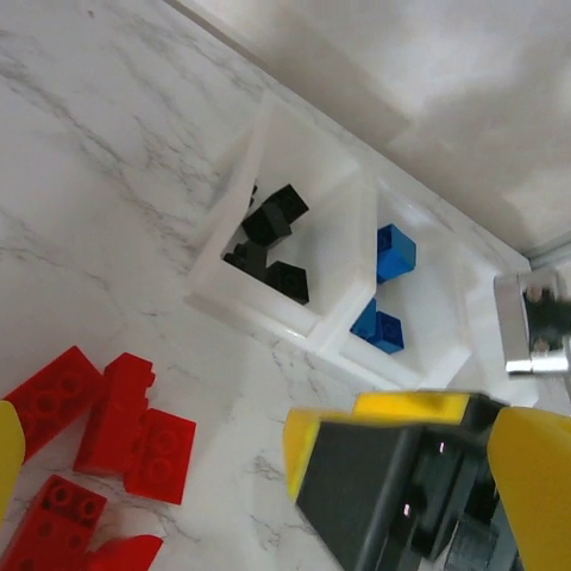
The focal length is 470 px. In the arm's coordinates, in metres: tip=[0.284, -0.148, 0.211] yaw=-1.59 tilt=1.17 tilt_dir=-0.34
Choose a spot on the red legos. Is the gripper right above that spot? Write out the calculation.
Red legos: at (115, 431)
Where the gripper would land: (25, 502)
Offset right in the image ≈ 0.033 m
Offset up in the image ≈ 0.037 m
Image right, in the arm's axes = (cos(yaw), sin(yaw)) = (cos(-1.59), sin(-1.59)) = (-0.019, -1.000)
Image up, in the arm's axes = (-sin(yaw), cos(yaw)) = (1.000, -0.019)
Move = offset right × image right + offset up × image up = 0.033 × (-0.019, -1.000) + 0.037 × (1.000, -0.019) = (0.036, -0.034) m
Target = tip + move = (0.284, -0.148) + (0.036, -0.034) = (0.320, -0.182) m
Length of the move = √(0.036² + (-0.034)²) = 0.050 m
Lined up (within 0.02 m)? 0.050 ≥ 0.02, so no
